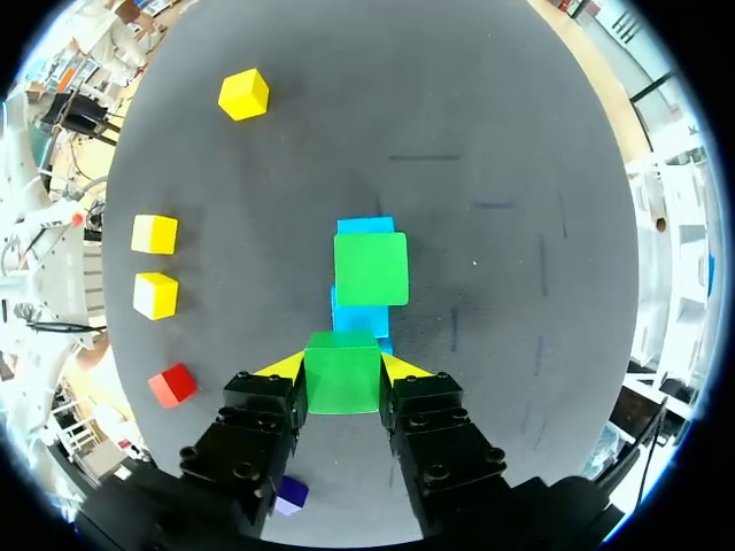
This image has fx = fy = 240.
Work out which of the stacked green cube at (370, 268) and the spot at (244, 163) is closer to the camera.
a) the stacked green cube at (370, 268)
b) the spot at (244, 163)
a
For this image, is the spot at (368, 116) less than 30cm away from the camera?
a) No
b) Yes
b
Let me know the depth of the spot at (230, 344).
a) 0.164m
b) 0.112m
a
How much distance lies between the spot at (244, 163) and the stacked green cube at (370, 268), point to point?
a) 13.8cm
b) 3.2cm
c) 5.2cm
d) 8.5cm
a
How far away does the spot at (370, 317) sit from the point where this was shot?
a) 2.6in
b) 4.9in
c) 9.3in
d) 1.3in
b
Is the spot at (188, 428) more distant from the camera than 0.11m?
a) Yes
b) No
a
